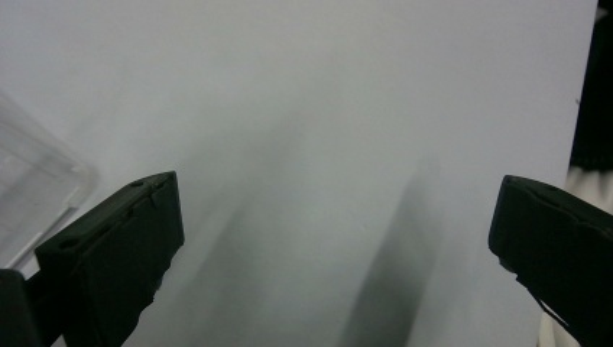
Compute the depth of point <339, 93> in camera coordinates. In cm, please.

It's about 15.0 cm away.

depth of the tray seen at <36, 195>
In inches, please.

Around 4.4 in.

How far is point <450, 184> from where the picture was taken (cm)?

Point <450, 184> sits about 13.8 cm away.

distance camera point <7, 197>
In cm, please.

About 11.1 cm from the camera.

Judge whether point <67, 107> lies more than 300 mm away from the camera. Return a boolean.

False

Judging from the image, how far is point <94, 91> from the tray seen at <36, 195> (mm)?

It comes to 48 mm.

